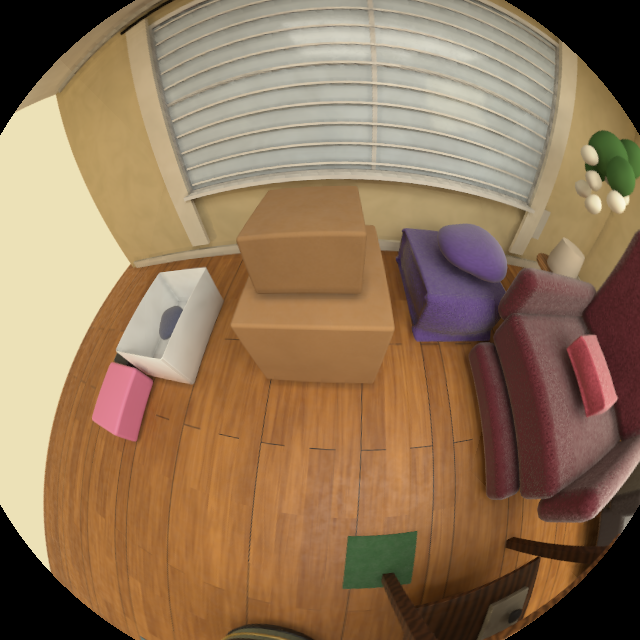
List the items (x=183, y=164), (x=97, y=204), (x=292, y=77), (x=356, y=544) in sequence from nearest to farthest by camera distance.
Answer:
1. (x=356, y=544)
2. (x=292, y=77)
3. (x=183, y=164)
4. (x=97, y=204)

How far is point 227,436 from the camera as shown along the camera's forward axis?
3.424 ft

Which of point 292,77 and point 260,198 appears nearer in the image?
point 292,77

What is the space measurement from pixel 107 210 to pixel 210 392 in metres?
2.430

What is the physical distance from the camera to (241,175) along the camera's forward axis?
137.8 cm

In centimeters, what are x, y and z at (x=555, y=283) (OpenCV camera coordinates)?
(119.4, -18.5, 66.1)

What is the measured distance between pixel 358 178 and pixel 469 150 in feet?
2.952

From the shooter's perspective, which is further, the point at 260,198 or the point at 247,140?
the point at 260,198

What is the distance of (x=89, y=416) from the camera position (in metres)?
1.031

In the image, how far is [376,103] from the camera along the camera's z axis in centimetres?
88.4

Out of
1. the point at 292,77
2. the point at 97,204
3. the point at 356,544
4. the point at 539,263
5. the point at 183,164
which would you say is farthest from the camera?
the point at 97,204

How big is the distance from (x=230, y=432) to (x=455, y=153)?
7.653 feet

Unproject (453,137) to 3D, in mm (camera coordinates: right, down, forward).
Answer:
(911, -1245, 957)

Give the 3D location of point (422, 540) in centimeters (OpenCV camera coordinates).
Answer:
(50.9, 109.6, 62.7)

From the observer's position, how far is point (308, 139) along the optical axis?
3.793 ft

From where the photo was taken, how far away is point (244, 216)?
1.720 meters

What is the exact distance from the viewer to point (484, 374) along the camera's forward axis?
0.942 m

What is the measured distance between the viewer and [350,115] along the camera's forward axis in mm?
993

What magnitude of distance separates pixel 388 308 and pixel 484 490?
116.8 cm

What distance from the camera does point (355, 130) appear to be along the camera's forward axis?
1.079m

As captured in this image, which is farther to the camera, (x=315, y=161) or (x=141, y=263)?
(x=141, y=263)

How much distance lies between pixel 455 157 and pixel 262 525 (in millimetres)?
2532

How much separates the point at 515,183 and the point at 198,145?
2534 mm
